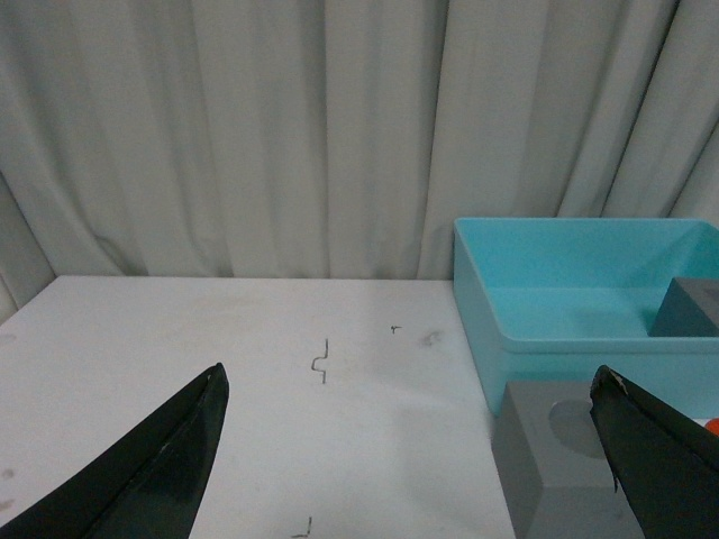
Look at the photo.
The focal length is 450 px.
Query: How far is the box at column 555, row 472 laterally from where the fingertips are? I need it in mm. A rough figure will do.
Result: To be in line with the box at column 555, row 472, the fingertips should slide 114 mm right.
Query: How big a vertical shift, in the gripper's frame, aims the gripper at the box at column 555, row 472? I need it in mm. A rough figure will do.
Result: Viewed through the wrist-mounted camera, the box at column 555, row 472 is displaced vertically from the gripper's boresight by 176 mm down.
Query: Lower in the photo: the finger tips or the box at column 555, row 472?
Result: In the photo, the box at column 555, row 472 appears lower than the finger tips.
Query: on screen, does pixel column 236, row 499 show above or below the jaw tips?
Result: In the picture, pixel column 236, row 499 is below the jaw tips.
